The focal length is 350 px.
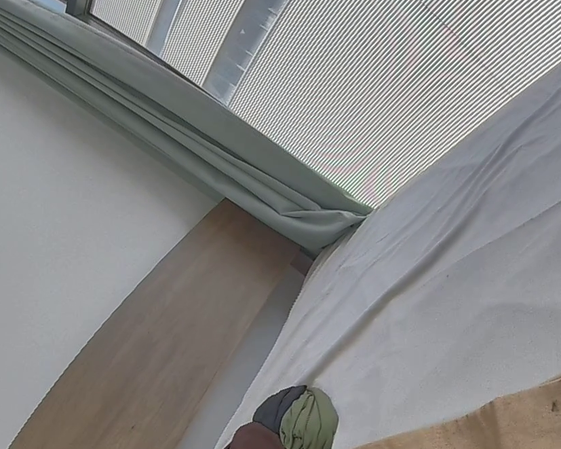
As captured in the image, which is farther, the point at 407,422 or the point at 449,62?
the point at 449,62

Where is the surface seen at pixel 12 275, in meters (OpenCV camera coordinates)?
(-0.856, 0.103, 0.988)

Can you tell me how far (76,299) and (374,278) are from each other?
0.903 metres

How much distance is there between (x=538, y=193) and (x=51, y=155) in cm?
156.7

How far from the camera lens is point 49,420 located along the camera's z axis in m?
0.755

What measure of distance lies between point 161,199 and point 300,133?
596 mm

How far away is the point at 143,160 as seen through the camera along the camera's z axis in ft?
4.958

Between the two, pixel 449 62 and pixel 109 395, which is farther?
pixel 449 62

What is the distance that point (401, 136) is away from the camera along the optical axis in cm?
120.4

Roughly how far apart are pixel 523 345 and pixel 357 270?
2.149ft

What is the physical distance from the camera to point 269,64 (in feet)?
4.155

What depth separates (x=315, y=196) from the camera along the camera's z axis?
1.375 m

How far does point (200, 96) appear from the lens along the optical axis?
52.53 inches

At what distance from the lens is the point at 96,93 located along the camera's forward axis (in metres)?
1.441

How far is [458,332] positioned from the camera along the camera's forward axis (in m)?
0.383

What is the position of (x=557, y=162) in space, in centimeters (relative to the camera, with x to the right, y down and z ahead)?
(41.9, -12.6, 46.6)

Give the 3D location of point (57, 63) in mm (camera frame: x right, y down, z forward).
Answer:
(-953, -749, 1428)

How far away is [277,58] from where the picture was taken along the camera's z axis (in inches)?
49.19

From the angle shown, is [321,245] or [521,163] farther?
[321,245]

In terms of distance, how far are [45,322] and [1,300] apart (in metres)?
0.164

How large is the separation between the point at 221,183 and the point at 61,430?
101.0 centimetres

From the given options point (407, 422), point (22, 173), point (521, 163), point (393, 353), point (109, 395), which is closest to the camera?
point (407, 422)

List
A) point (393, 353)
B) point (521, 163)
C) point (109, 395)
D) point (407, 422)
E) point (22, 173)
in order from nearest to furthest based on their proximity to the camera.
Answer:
point (407, 422) → point (393, 353) → point (521, 163) → point (109, 395) → point (22, 173)
